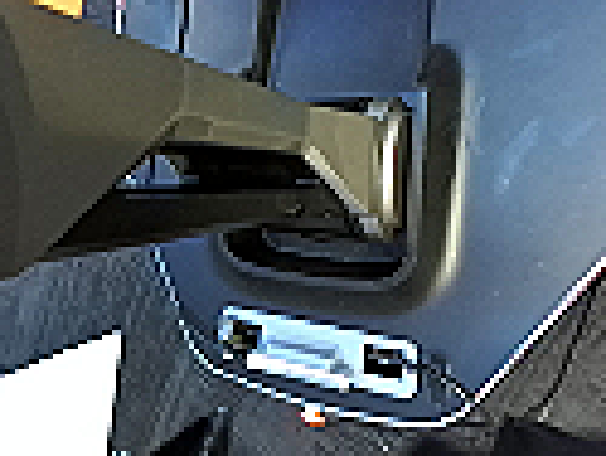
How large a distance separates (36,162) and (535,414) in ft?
2.495

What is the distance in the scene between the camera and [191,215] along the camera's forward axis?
0.620 ft

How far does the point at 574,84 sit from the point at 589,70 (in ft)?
0.048

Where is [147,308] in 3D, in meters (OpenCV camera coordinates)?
(-0.372, 0.192, 1.003)

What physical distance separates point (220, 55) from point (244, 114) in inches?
13.59

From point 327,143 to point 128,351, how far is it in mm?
964

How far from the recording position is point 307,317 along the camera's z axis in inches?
17.65

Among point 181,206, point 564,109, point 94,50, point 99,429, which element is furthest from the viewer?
point 99,429

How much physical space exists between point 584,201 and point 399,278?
6.35 inches

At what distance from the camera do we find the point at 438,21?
0.398 m

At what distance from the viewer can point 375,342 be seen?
41.6 centimetres

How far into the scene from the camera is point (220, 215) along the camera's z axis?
207mm

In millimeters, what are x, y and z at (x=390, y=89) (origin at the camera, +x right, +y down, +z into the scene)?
(91, -144, 445)

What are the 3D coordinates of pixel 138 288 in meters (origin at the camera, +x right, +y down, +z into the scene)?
(-0.398, 0.146, 1.011)

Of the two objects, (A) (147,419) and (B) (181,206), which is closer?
(B) (181,206)

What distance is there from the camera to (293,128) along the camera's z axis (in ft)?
0.818

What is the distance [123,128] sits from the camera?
142 mm

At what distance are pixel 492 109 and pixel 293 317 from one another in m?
0.279

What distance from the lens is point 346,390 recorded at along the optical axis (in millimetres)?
425

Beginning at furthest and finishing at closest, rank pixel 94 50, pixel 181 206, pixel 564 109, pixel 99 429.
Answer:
pixel 99 429 > pixel 564 109 > pixel 181 206 > pixel 94 50

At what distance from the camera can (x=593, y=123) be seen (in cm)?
34.7

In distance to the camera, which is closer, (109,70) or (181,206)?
(109,70)

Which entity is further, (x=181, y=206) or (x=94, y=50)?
(x=181, y=206)
